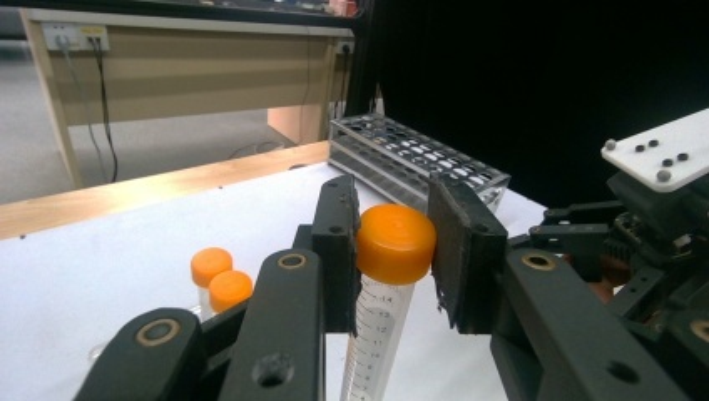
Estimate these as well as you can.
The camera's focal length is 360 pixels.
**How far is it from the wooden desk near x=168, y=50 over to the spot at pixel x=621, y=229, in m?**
1.54 m.

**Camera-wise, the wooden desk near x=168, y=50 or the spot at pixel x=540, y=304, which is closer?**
The spot at pixel x=540, y=304.

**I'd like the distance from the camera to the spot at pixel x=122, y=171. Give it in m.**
1.69 m.

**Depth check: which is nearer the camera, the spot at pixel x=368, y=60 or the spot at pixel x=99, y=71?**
The spot at pixel x=99, y=71.

